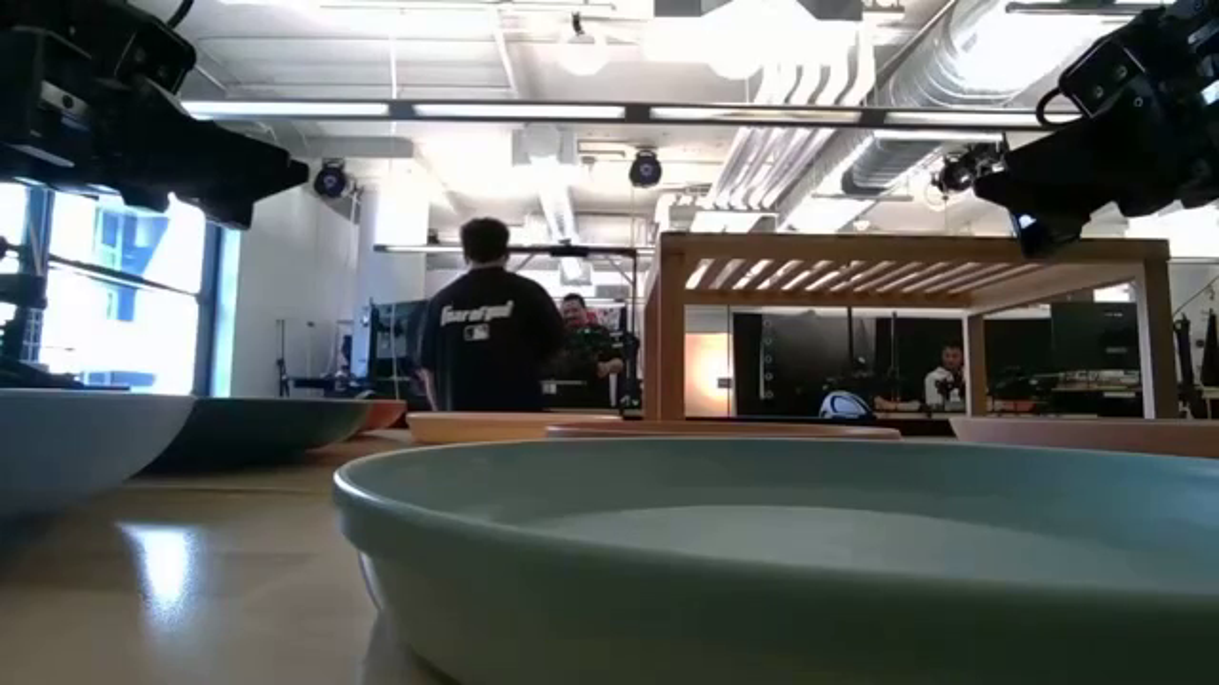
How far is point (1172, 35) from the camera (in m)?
0.355
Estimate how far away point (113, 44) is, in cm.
34.7
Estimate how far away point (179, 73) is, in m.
0.404
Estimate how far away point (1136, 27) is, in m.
0.374
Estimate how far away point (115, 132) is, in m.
0.326
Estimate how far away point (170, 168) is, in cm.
34.1
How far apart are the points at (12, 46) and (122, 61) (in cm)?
8.4
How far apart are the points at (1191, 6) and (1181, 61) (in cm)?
3.0
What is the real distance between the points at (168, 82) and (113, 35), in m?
0.045
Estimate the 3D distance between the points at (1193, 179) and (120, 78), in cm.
61.7
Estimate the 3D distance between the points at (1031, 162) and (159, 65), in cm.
52.1
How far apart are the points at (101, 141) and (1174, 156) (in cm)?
56.5
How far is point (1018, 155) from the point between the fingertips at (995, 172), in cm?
1.6
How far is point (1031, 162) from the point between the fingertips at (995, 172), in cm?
2.0
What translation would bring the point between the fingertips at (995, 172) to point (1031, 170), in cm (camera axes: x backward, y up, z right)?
1.7, -0.4, 1.0
